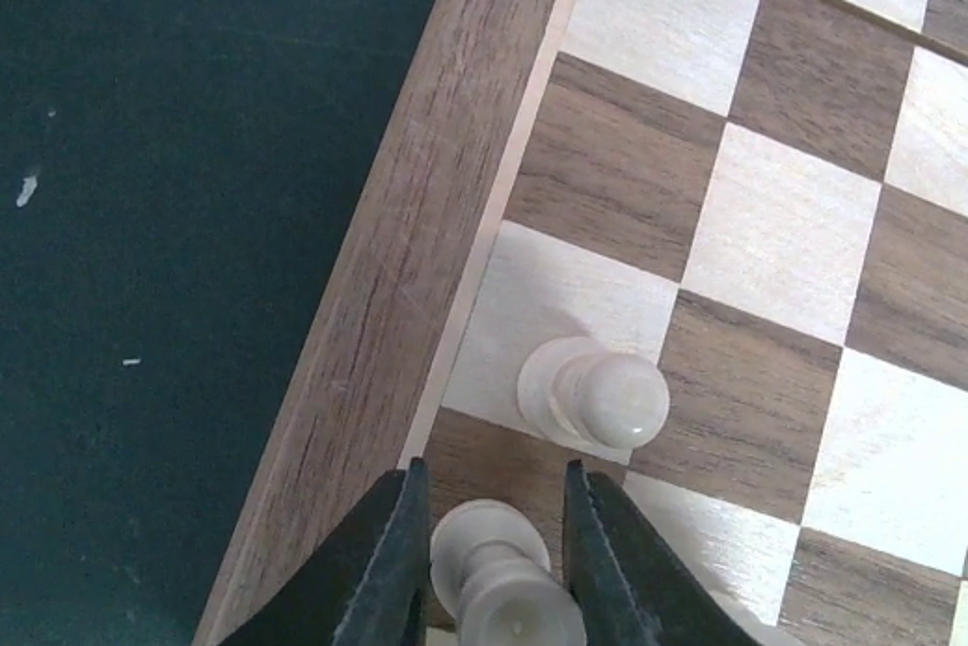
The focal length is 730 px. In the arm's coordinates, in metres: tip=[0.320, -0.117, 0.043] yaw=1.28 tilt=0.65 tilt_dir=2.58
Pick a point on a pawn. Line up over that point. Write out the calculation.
Pawn: at (522, 635)
Going straight down, the gripper lands at: (499, 510)
Error right in the picture ≈ -0.001 m
Error up in the picture ≈ -0.010 m
Picture right, in the arm's axes = (cos(yaw), sin(yaw)) = (cos(1.28), sin(1.28)) = (0.287, 0.958)
Picture up, in the arm's axes = (-sin(yaw), cos(yaw)) = (-0.958, 0.287)
Move = error right × picture right + error up × picture up = -0.001 × (0.287, 0.958) + (-0.010) × (-0.958, 0.287) = (0.009, -0.004) m
Goal = tip + move = (0.320, -0.117) + (0.009, -0.004) = (0.329, -0.121) m
Length of the move = √(0.009² + (-0.004)²) = 0.010 m
Lined up before moving (within 0.02 m)? 0.010 < 0.02, so yes
